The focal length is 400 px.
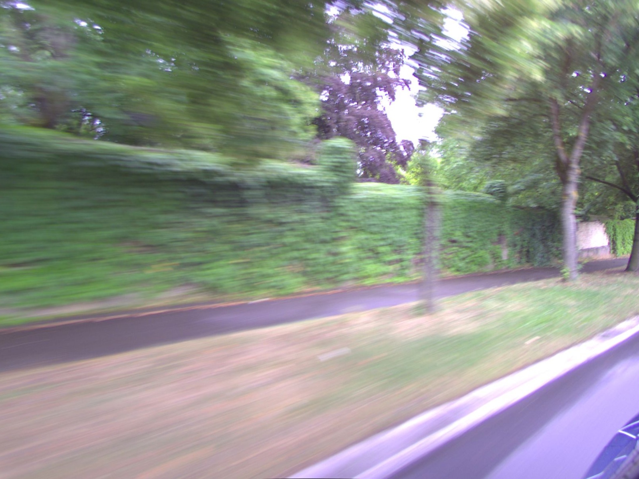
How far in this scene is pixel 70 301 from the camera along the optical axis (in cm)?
565

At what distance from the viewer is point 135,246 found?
6488 mm

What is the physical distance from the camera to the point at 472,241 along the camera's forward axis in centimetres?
1357

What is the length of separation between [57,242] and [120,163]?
1.43 metres

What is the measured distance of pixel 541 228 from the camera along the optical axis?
17846 millimetres

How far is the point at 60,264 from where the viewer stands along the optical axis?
558cm

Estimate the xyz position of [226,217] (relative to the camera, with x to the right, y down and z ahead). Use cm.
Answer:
(-174, -40, 738)

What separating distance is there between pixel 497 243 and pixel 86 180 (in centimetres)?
1397

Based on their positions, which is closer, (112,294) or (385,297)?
(112,294)

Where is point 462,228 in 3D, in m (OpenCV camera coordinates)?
(4.73, -0.35, 13.18)

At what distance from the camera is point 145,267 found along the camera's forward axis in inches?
254

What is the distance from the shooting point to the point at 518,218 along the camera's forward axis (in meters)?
16.3

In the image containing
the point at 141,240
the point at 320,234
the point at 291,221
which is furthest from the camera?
the point at 320,234

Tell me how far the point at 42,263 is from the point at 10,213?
0.75m

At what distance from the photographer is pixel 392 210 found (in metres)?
10.6

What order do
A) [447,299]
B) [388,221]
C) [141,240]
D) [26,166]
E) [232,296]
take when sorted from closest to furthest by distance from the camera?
[26,166] < [141,240] < [232,296] < [447,299] < [388,221]

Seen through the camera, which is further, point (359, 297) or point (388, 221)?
point (388, 221)

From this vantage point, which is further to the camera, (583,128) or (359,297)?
(583,128)

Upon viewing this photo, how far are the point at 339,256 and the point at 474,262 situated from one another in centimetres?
674

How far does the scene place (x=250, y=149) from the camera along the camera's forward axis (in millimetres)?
5491

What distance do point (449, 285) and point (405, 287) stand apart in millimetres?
1395

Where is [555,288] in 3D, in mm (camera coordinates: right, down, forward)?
(5769, 1144, 9798)

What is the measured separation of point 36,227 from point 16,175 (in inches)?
28.1
